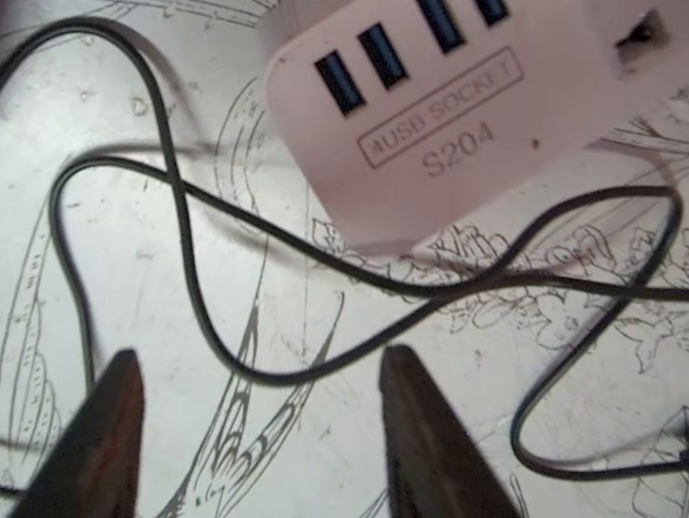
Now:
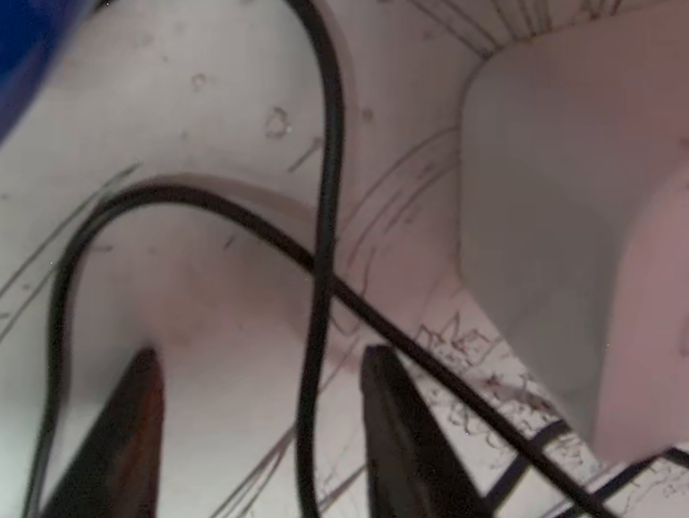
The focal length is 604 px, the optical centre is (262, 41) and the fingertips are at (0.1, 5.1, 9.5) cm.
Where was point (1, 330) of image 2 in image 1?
[39, 265]
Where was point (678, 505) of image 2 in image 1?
out of view
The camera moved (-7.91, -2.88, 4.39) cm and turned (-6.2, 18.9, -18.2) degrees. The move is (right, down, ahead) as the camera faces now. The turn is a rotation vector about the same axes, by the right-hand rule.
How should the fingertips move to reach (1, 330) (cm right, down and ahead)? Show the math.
Match in image 1: (39, 265)
Lens distortion: small
Without the rotation = (39, 265) rotated by (6.2, -18.9, 18.2) degrees = (-281, 105)
Shift in x = -281 - 1 = -282 px
Pixels from centre = -281 - 262 = -543 px
Depth = (focal length * move right - pixels from centre * move ahead) / shift = (604 * (-7.91) - (-543) * 4.39) / (-282) = (-4777.64 - (-2383.77)) / (-282) = -2393.87 / (-282) = 8.5 cm
Right of the camera ~ -3.7 cm
Down from the camera ~ 3.8 cm
From the fingertips = (right, down, depth) - fingertips = (-3.7, 3.8, 8.5) - (0.1, 5.1, 9.5) = (-3.8, -1.3, -1.0) cm
If I closed now, would that point be between the fingertips? maybe
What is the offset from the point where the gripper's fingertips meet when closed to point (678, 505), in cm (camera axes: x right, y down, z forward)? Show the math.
Match in image 1: out of view, so can't triangulate
Estimated depth ~ 16.6 cm
Right of the camera ~ 11.5 cm
Down from the camera ~ 11.9 cm
From the fingertips = (right, down, depth) - fingertips = (11.5, 11.9, 16.6) - (0.1, 5.1, 9.5) = (11.4, 6.8, 7.1) cm
If I closed now, would that point be between the fingertips? no
